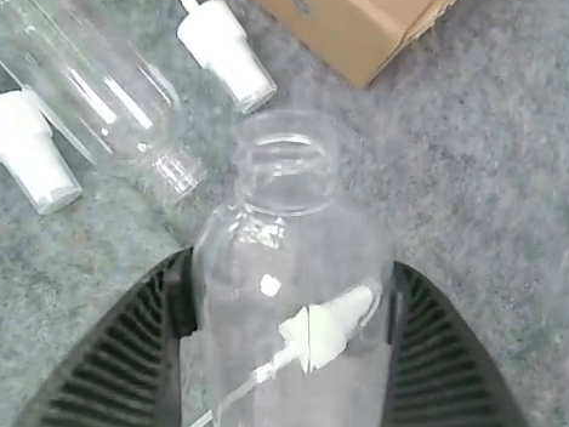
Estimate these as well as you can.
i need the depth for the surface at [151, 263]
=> 214 millimeters
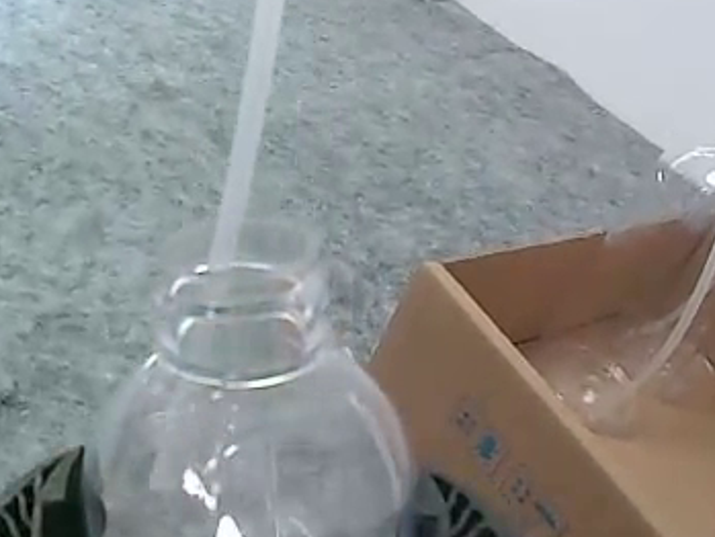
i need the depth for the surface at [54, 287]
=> 298 millimeters
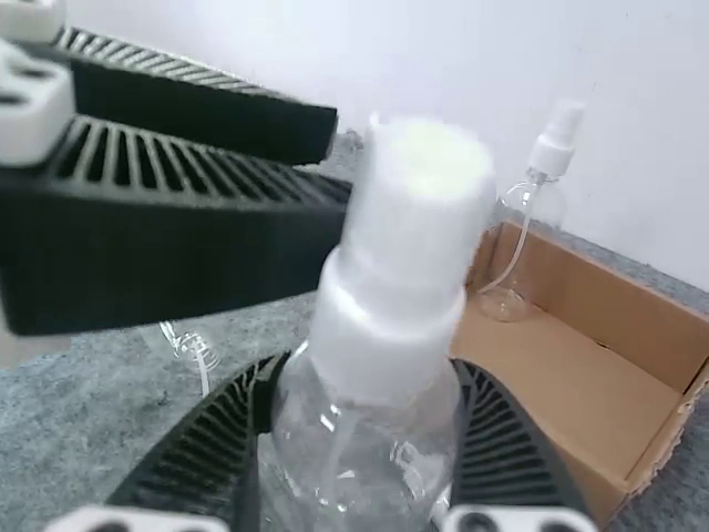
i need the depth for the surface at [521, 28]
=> 448 millimeters
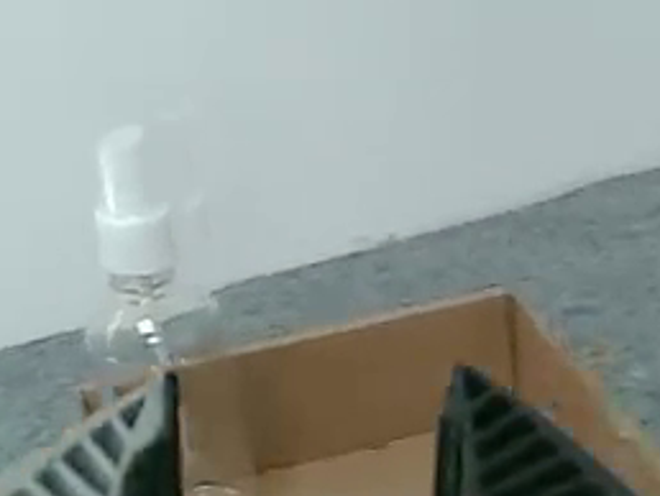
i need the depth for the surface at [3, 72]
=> 477 millimeters
